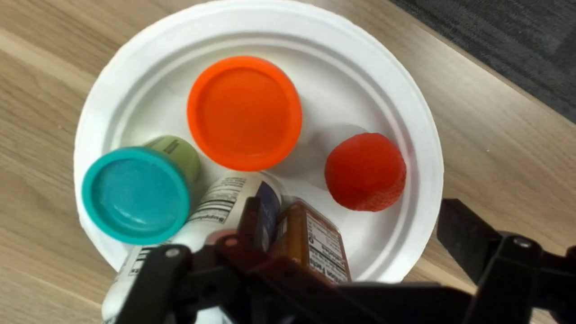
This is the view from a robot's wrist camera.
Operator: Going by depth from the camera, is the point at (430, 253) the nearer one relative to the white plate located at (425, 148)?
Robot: nope
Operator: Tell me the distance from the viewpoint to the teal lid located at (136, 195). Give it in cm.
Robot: 16.1
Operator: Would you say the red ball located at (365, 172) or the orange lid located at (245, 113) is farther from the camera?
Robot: red ball
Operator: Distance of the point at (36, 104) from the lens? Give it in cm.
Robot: 20.0
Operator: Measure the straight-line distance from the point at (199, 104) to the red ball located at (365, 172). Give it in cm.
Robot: 9.0
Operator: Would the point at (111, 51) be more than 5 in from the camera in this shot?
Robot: yep
